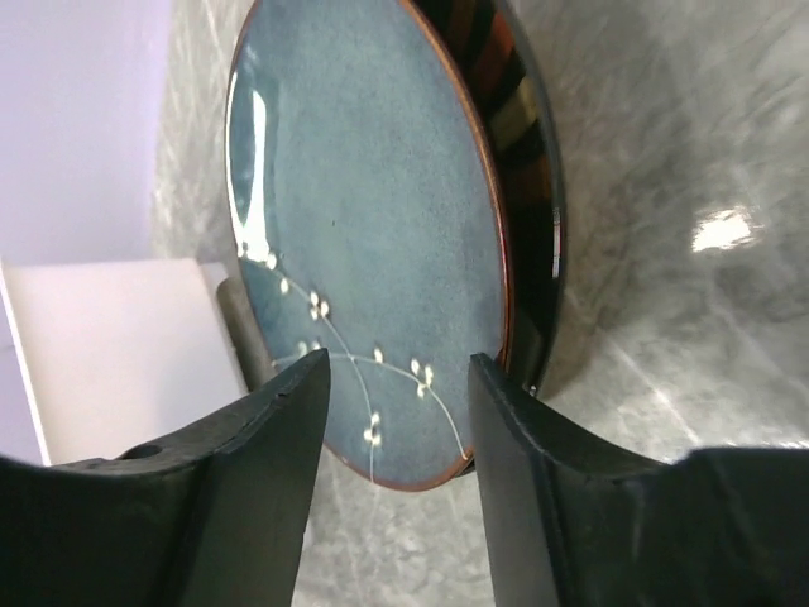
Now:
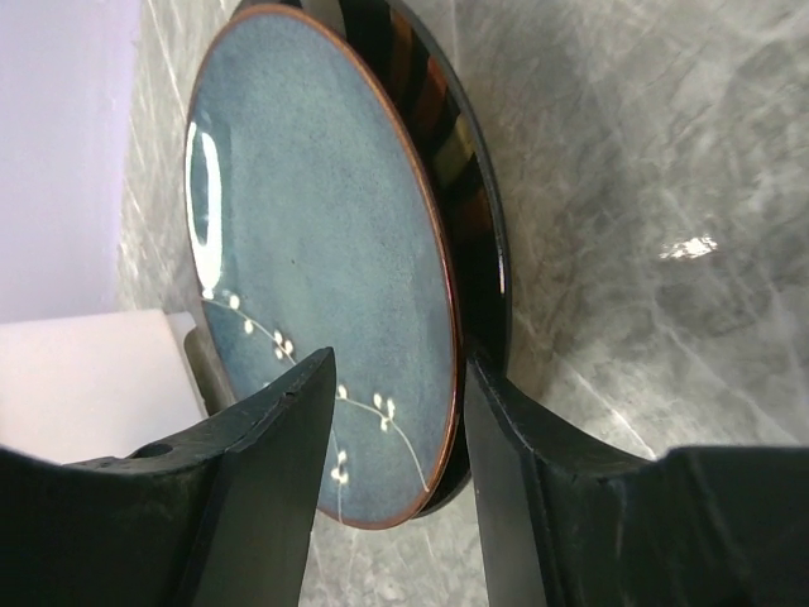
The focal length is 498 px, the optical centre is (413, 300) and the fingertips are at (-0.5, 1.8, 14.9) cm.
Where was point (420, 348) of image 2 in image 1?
[465, 318]
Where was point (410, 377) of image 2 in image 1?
[451, 346]
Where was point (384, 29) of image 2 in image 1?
out of view
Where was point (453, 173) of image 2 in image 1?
[510, 138]
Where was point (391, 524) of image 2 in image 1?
[424, 487]
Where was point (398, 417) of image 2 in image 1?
[436, 385]
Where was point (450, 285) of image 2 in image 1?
[506, 259]
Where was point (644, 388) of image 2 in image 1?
[690, 369]
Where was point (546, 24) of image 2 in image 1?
out of view
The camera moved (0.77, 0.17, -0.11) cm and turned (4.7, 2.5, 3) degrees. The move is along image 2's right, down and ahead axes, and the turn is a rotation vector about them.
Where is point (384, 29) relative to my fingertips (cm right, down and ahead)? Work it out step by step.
In image 1: out of view, so can't triangulate
Depth ≈ 14.5 cm
Right of the camera = (x − centre x) × depth / focal length = (384 − 413) × 14.5 / 498 = -0.8 cm
Down from the camera = (y − centre y) × depth / focal length = (29 − 300) × 14.5 / 498 = -7.9 cm
Offset = (right, down, depth) − fingertips = (-0.8, -7.9, 14.5) − (-0.5, 1.8, 14.9) = (-0.3, -9.7, -0.4) cm
If I closed now, would that point be between the fingertips? no
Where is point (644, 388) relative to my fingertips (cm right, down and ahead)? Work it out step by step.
In image 1: (690, 369)
Lens distortion: small
Corrected for the turn = (690, 369) rotated by (-4.7, -2.5, -3) degrees = (670, 395)
Disparity in x = 670 − 644 = 26 px
Pixels from centre = 670 − 413 = 257 px
Depth = (focal length × move right − pixels from centre × move ahead) / disparity = (498 × 0.77 − 257 × (-0.11)) / 26 = (383.46 − (-28.27)) / 26 = 411.73 / 26 = 15.8 cm
Right of the camera = (x − centre x) × depth / focal length = (644 − 413) × 15.8 / 498 = 7.3 cm
Down from the camera = (y − centre y) × depth / focal length = (388 − 300) × 15.8 / 498 = 2.8 cm
Offset = (right, down, depth) − fingertips = (7.3, 2.8, 15.8) − (-0.5, 1.8, 14.9) = (7.8, 1.0, 0.9) cm
If I closed now, would that point be between the fingertips? no
